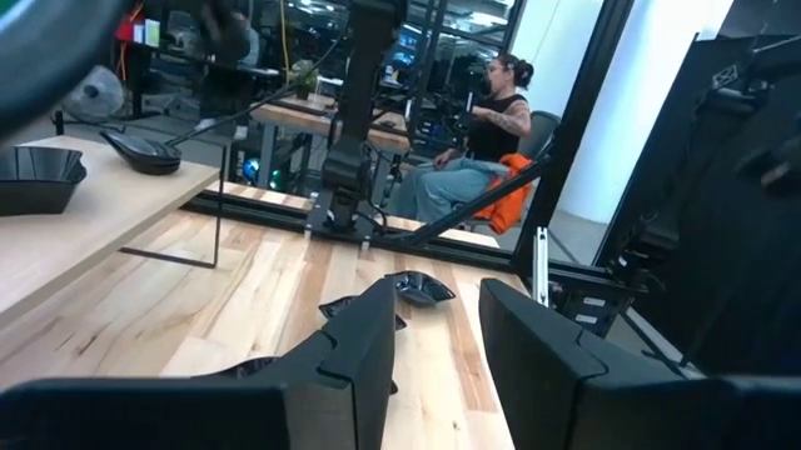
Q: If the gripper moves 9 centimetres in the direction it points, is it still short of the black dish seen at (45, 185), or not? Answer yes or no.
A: Yes
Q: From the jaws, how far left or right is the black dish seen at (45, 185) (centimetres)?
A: Looks like 28.7 centimetres to the left.
